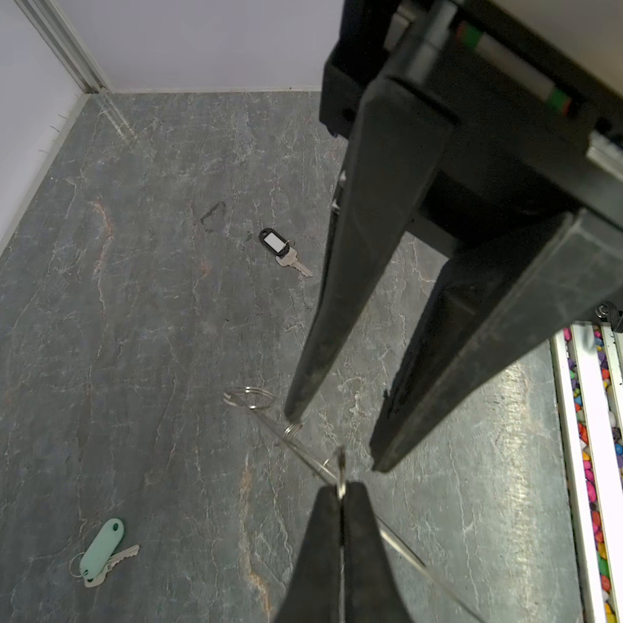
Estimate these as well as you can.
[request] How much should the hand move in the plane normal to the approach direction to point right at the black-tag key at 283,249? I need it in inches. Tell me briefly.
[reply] You'd move 2.5 in left and 2.0 in down.
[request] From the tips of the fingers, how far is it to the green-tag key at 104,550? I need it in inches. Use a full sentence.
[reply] Right now, the green-tag key at 104,550 is 14.2 in from the gripper tips.
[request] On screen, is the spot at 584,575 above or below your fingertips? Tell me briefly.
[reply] The spot at 584,575 appears below the fingertips in the photo.
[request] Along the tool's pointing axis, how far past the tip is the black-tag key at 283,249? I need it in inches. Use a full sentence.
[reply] Along the tool axis, the black-tag key at 283,249 sits beyond the tool tip by 14.3 in.
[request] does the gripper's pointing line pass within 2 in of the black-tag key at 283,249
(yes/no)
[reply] no
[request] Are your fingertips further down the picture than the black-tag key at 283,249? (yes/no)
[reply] Yes.
